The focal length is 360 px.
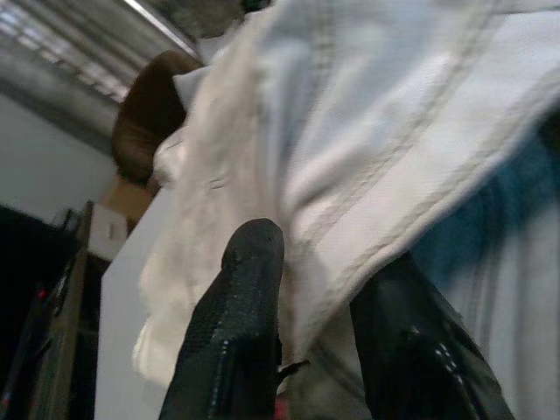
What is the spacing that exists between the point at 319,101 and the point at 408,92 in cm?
2.8

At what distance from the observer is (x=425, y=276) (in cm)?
6.6

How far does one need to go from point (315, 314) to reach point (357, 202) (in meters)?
0.029

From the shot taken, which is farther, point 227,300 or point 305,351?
point 305,351

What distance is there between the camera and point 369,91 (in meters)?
0.101

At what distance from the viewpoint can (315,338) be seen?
85mm

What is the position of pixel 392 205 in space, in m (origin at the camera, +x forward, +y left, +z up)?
(0.077, -0.024, 0.001)

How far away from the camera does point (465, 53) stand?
8.5 cm

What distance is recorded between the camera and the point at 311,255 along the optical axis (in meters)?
0.089

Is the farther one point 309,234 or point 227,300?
point 309,234

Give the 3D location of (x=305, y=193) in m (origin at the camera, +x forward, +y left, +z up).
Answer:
(0.102, -0.007, 0.005)

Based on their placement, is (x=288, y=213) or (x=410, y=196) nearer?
(x=410, y=196)

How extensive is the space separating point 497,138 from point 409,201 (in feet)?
0.069

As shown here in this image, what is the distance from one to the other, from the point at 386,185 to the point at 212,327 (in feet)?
0.166

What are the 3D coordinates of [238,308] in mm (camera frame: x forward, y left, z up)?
(62, 8, -17)

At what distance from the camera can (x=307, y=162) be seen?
106 millimetres

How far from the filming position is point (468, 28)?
8.7 cm

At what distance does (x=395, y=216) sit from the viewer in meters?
0.074

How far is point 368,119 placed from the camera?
97 mm

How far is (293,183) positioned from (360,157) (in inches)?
0.88

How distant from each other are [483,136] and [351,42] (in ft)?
0.176
